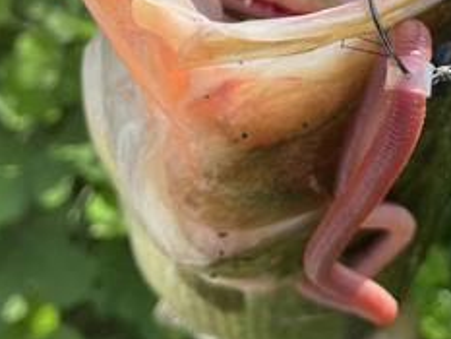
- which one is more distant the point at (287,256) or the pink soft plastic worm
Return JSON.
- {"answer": "point at (287,256)"}
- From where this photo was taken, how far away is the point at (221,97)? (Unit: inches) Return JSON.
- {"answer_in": 12.3}
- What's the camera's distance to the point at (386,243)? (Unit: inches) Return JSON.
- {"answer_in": 14.1}
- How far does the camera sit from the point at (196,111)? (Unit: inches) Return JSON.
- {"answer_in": 12.5}
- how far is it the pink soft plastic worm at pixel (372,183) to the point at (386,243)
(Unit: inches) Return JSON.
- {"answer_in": 2.3}
